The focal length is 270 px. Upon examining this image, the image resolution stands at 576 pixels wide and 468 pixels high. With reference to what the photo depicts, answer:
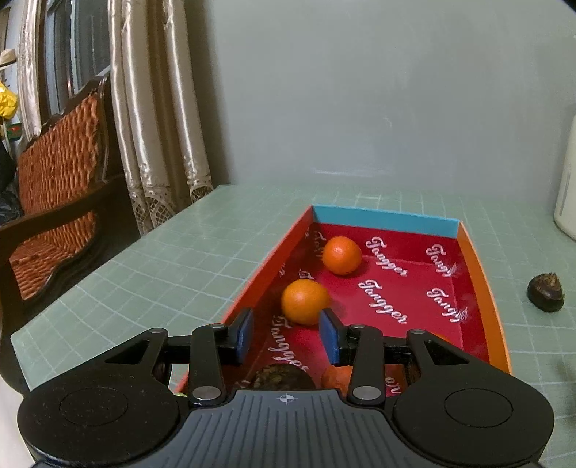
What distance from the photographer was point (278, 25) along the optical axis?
44.2cm

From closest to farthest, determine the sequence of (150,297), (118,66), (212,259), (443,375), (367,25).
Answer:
(443,375)
(150,297)
(212,259)
(367,25)
(118,66)

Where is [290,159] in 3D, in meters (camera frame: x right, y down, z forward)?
(0.006, -0.160, 0.572)

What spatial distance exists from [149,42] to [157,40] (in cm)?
2.1

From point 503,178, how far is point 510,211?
2.62 inches

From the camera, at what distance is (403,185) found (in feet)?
1.614

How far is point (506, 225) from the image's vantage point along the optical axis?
33.0 centimetres

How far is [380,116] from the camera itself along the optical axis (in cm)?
45.5

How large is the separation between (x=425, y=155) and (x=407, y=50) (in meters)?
0.202

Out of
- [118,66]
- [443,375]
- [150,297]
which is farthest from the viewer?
[118,66]

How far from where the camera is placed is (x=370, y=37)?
39.0 cm

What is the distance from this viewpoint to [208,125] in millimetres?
604

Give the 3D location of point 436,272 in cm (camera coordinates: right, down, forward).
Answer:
(15.6, 3.9, 25.6)

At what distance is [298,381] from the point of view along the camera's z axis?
144mm

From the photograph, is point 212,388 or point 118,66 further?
point 118,66

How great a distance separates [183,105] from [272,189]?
279mm

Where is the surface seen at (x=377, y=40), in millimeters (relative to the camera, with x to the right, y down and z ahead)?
(162, -355, 388)

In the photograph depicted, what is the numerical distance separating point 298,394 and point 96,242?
752 mm

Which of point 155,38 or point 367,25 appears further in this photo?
point 155,38

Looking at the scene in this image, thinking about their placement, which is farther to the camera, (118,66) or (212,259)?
(118,66)

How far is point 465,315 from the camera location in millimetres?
183

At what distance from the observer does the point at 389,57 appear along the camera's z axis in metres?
0.395

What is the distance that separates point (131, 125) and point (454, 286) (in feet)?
2.124
